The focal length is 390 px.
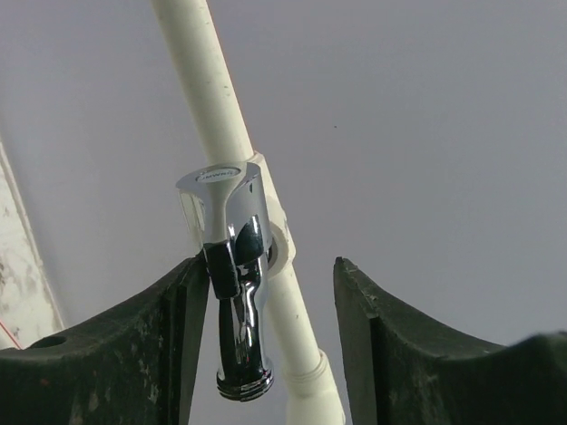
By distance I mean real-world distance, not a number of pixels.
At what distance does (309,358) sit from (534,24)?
564 millimetres

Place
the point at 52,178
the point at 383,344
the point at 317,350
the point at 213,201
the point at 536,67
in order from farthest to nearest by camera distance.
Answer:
the point at 52,178
the point at 536,67
the point at 317,350
the point at 213,201
the point at 383,344

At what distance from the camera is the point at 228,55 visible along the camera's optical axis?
0.574 m

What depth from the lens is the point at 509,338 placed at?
1.938ft

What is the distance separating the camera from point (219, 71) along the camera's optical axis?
182mm

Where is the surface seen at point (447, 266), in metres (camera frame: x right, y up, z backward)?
(0.244, -0.081, -0.583)

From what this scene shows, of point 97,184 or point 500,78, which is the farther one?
point 97,184

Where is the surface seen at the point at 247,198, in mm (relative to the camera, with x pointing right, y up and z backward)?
(-12, 4, -130)

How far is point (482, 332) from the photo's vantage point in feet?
1.942

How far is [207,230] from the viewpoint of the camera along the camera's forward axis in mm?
123

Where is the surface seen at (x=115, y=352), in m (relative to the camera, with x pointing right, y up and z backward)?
(-0.029, -0.024, -0.067)

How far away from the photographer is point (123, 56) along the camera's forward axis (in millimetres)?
583

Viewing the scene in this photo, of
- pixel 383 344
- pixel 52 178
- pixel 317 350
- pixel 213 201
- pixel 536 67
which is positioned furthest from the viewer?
pixel 52 178

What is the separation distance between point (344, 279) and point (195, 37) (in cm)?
12.5

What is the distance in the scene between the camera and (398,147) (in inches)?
22.38

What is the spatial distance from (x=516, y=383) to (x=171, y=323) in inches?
3.15

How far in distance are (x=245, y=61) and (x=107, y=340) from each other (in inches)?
21.95

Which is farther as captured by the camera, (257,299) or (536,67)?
(536,67)

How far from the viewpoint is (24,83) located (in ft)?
1.942

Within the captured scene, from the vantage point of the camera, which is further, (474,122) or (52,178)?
(52,178)

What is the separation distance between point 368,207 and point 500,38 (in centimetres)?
29.6

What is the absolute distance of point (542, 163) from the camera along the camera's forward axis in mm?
558

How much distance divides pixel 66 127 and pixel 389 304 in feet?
2.072
